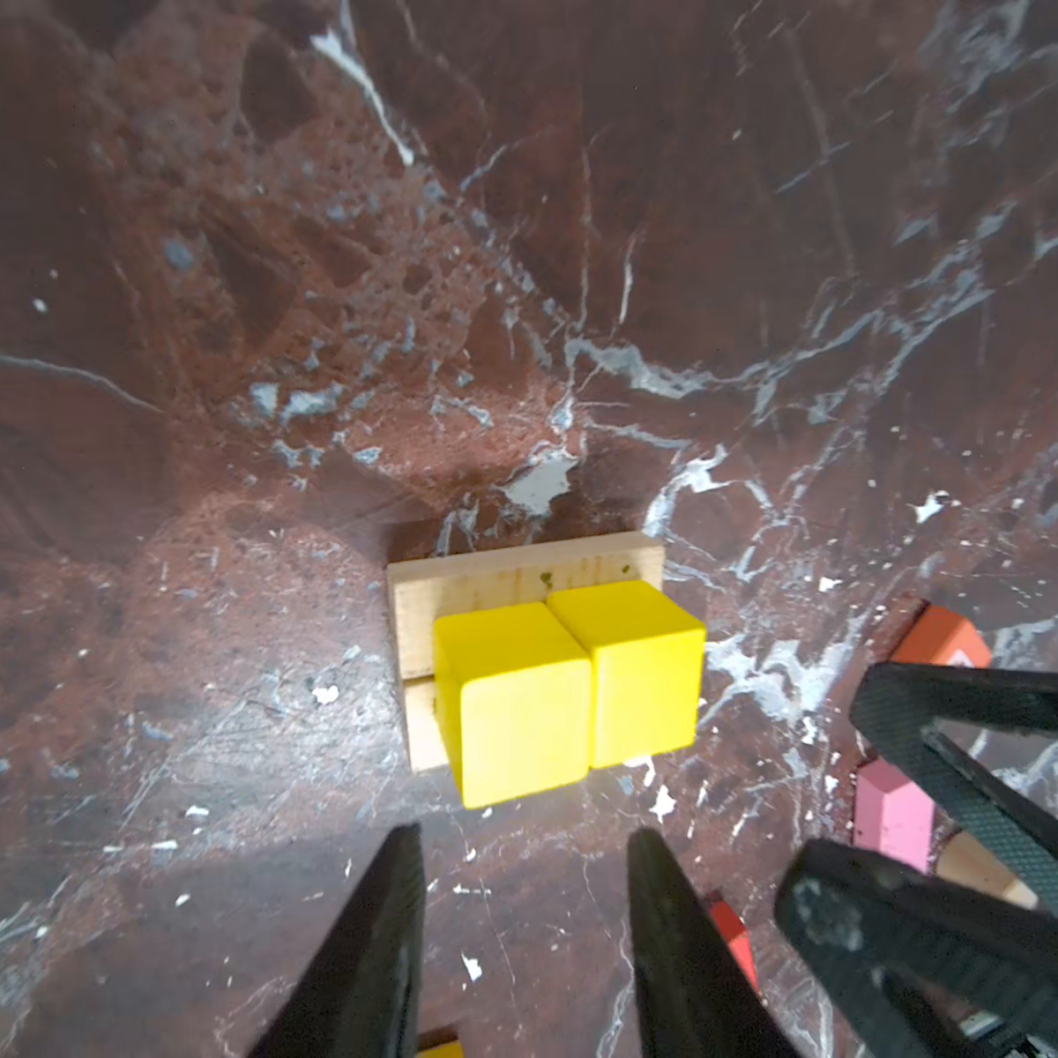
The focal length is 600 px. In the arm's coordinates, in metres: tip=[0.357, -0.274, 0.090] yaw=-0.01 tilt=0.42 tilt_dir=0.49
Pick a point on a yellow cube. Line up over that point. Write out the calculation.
Yellow cube: at (645, 641)
Where the gripper would land: (468, 743)
Gap right in the picture ≈ 0.042 m
Gap up in the picture ≈ 0.014 m
Picture right, in the arm's axes = (cos(yaw), sin(yaw)) = (cos(-0.01), sin(-0.01)) = (1.000, -0.010)
Picture up, in the arm's axes = (-sin(yaw), cos(yaw)) = (0.010, 1.000)
Move = gap right × picture right + gap up × picture up = 0.042 × (1.000, -0.010) + 0.014 × (0.010, 1.000) = (0.042, 0.014) m
Goal = tip + move = (0.357, -0.274) + (0.042, 0.014) = (0.399, -0.260) m
Length of the move = √(0.042² + 0.014²) = 0.044 m
Lined up to begin with (within 0.02 m)? 0.044 ≥ 0.02, so no
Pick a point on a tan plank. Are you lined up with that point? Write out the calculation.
Tan plank: at (516, 575)
Where the gripper would land: (468, 743)
Gap right in the picture ≈ 0.022 m
Gap up in the picture ≈ 0.022 m
Picture right, in the arm's axes = (cos(yaw), sin(yaw)) = (cos(-0.01), sin(-0.01)) = (1.000, -0.010)
Picture up, in the arm's axes = (-sin(yaw), cos(yaw)) = (0.010, 1.000)
Move = gap right × picture right + gap up × picture up = 0.022 × (1.000, -0.010) + 0.022 × (0.010, 1.000) = (0.022, 0.022) m
Goal = tip + move = (0.357, -0.274) + (0.022, 0.022) = (0.379, -0.252) m
Length of the move = √(0.022² + 0.022²) = 0.031 m
Lined up (within 0.02 m)? 0.031 ≥ 0.02, so no
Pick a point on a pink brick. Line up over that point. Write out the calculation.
Pink brick: at (892, 806)
Where the gripper would land: (468, 743)
Gap right in the picture ≈ 0.183 m
Gap up in the picture ≈ -0.093 m
Picture right, in the arm's axes = (cos(yaw), sin(yaw)) = (cos(-0.01), sin(-0.01)) = (1.000, -0.010)
Picture up, in the arm's axes = (-sin(yaw), cos(yaw)) = (0.010, 1.000)
Move = gap right × picture right + gap up × picture up = 0.183 × (1.000, -0.010) + (-0.093) × (0.010, 1.000) = (0.182, -0.095) m
Goal = tip + move = (0.357, -0.274) + (0.182, -0.095) = (0.539, -0.369) m
Length of the move = √(0.182² + (-0.095)²) = 0.205 m
Lined up to begin with (within 0.02 m)? 0.205 ≥ 0.02, so no
